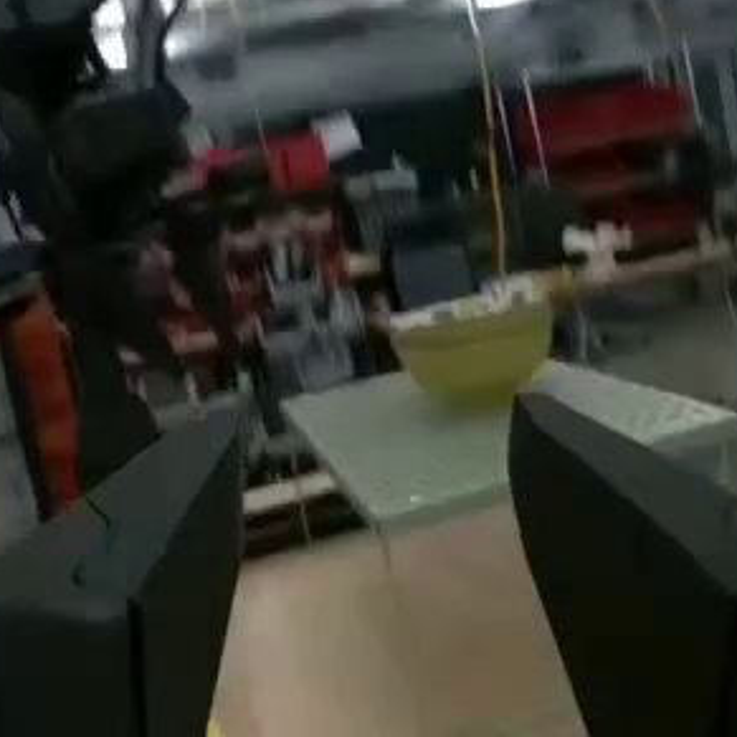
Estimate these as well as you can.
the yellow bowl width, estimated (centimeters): 10
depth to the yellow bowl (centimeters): 55
